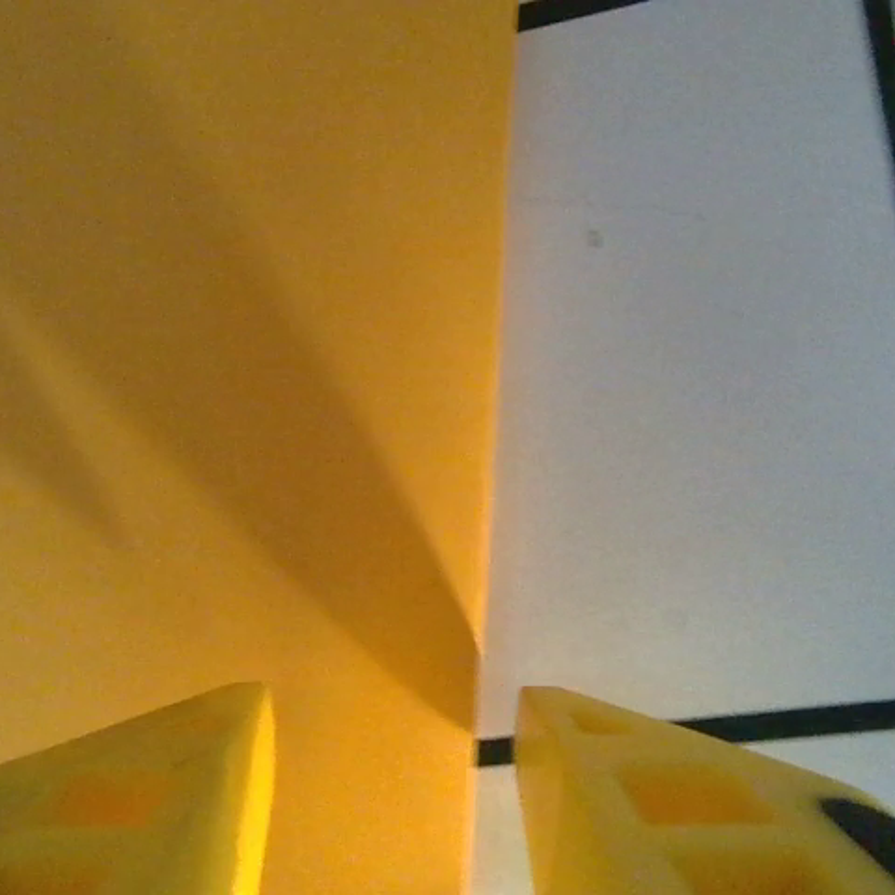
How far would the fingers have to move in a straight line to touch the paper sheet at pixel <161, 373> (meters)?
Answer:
About 0.059m.
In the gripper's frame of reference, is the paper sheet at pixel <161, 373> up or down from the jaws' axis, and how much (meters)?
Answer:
0.034m up.
